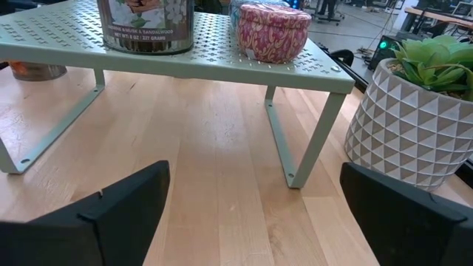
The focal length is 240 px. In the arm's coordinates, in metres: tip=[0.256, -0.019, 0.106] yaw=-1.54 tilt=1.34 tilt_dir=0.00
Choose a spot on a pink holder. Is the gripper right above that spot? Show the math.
Pink holder: pixel (273, 25)
Going straight down, the gripper lands: below the image
Offset right in the image: about 0.014 m
Offset up in the image: about 0.119 m
Image right, in the arm's axes = (cos(yaw), sin(yaw)) = (cos(-1.54), sin(-1.54)) = (0.031, -1.000)
Image up, in the arm's axes = (-sin(yaw), cos(yaw)) = (1.000, 0.031)
Move = offset right * image right + offset up * image up = 0.014 * (0.031, -1.000) + 0.119 * (1.000, 0.031) = (0.119, -0.010) m
Goal = tip + move = (0.256, -0.019) + (0.119, -0.010) = (0.375, -0.029) m
Length of the move = sqrt(0.119^2 + (-0.010)^2) = 0.119 m
Lined up (within 0.02 m)? 0.119 >= 0.02, so no
